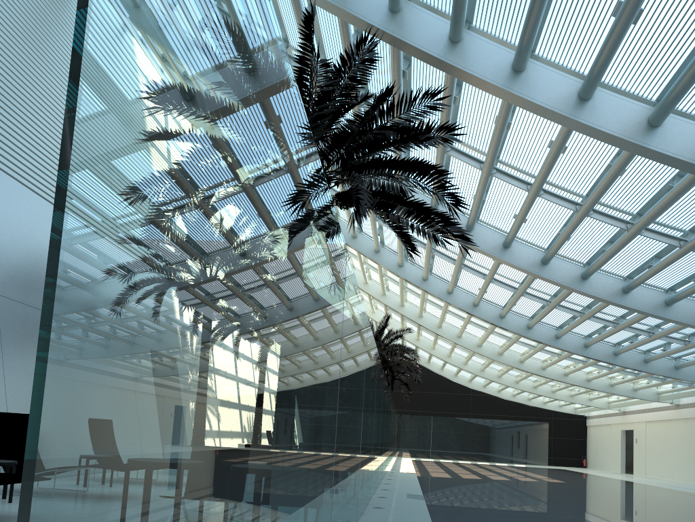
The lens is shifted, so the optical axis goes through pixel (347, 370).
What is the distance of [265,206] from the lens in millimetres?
2198

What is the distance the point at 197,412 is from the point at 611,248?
11723 millimetres

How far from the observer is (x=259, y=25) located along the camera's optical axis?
2.01 m

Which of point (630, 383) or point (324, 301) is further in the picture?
point (630, 383)

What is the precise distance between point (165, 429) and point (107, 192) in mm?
555

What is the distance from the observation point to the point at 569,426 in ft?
122

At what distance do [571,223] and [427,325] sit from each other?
48.5ft

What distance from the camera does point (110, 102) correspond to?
107 centimetres

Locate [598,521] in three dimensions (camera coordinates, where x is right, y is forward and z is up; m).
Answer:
(4.07, 9.60, -2.44)

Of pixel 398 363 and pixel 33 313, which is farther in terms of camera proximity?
pixel 398 363

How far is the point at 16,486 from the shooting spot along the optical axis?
9330mm

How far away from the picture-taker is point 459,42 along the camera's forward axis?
8075mm

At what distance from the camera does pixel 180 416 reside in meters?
1.47

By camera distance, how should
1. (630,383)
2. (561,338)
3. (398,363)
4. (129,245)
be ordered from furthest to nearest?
(398,363) > (630,383) > (561,338) > (129,245)

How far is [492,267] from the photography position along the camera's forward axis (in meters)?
15.6

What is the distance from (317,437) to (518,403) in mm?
35714

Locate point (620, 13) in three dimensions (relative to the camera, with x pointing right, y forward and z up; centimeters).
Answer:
(291, 631, 381)

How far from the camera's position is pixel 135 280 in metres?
1.20

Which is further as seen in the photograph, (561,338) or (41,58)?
(561,338)

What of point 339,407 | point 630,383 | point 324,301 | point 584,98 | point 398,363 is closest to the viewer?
point 324,301

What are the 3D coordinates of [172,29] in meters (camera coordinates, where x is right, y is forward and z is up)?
(-0.39, 1.31, 0.76)

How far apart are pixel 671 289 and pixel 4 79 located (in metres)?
14.8

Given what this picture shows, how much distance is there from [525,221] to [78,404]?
12.6 metres
